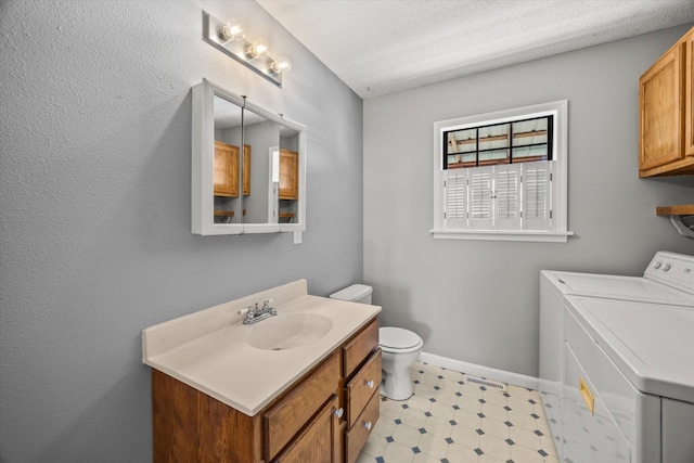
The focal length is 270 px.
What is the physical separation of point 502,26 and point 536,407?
2563 millimetres

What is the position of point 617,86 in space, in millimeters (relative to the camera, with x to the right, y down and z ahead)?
(1818, -976, 1844)

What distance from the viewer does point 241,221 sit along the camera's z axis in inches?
53.6

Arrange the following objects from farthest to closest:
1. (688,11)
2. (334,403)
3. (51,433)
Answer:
(688,11), (334,403), (51,433)

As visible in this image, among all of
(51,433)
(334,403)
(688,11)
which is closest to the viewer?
(51,433)

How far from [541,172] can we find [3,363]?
2854 millimetres

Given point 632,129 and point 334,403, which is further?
point 632,129

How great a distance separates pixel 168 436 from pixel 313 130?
184cm

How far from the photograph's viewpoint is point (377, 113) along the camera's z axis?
2.67 m

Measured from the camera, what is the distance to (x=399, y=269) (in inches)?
103

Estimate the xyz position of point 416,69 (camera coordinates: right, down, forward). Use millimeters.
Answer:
(564, -1304, 2215)

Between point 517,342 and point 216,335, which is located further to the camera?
point 517,342

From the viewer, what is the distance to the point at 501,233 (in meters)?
2.18

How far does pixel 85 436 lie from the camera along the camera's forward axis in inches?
35.4

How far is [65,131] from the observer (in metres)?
0.85

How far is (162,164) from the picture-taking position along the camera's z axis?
1104 millimetres

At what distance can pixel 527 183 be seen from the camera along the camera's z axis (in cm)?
212

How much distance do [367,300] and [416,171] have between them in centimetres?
124

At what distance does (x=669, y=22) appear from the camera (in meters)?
1.67

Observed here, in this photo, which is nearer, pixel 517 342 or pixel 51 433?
pixel 51 433

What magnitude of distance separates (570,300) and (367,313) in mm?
984

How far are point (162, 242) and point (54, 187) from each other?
1.17 ft

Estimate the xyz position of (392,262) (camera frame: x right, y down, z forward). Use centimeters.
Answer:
(43, 30, 264)
